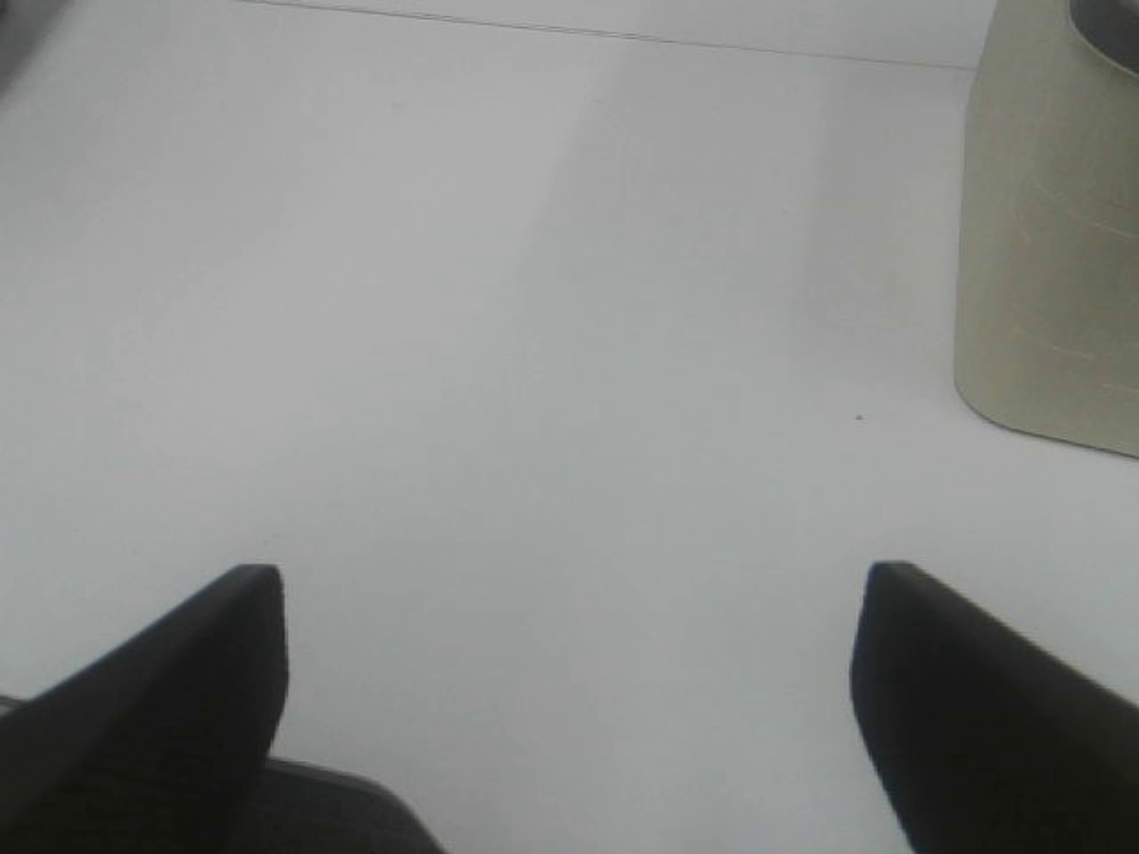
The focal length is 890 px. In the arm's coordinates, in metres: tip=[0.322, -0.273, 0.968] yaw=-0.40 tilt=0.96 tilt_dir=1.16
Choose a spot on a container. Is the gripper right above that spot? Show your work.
Container: pixel (1054, 233)
Going straight down, the gripper lands: below the picture
Offset right in the picture ≈ 0.202 m
Offset up in the picture ≈ 0.215 m
Picture right, in the arm's axes = (cos(yaw), sin(yaw)) = (cos(-0.40), sin(-0.40)) = (0.921, -0.389)
Picture up, in the arm's axes = (-sin(yaw), cos(yaw)) = (0.389, 0.921)
Move = offset right * picture right + offset up * picture up = 0.202 * (0.921, -0.389) + 0.215 * (0.389, 0.921) = (0.270, 0.119) m
Goal = tip + move = (0.322, -0.273) + (0.270, 0.119) = (0.592, -0.154) m
Distance to move = sqrt(0.270^2 + 0.119^2) = 0.295 m
Lined up (within 0.02 m)? 0.295 >= 0.02, so no
